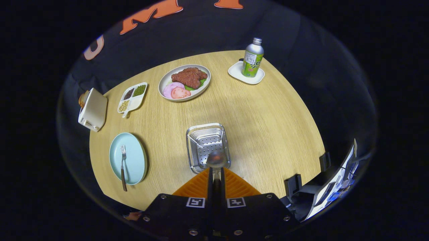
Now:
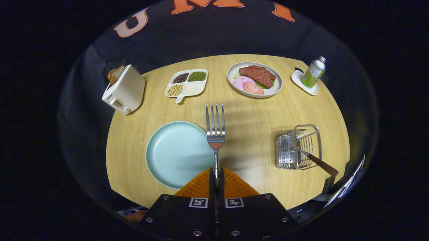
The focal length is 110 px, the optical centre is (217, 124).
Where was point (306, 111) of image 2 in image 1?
[241, 105]
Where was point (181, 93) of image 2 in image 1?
[126, 109]
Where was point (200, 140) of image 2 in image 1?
[137, 147]
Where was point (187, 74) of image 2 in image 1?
[133, 89]
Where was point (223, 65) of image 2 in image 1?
[162, 73]
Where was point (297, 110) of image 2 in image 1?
[228, 106]
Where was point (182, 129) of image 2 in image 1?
[127, 139]
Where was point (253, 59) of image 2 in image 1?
[193, 61]
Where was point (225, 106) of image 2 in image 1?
[156, 115]
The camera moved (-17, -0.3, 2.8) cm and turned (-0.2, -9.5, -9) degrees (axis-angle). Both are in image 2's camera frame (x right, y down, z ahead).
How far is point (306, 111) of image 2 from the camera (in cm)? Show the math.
In image 1: (241, 105)
Lens distortion: too large to triangulate
Estimated depth ~ 28.7 cm
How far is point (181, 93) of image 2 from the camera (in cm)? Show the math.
In image 1: (126, 109)
Lens distortion: too large to triangulate
Estimated depth ~ 36.3 cm
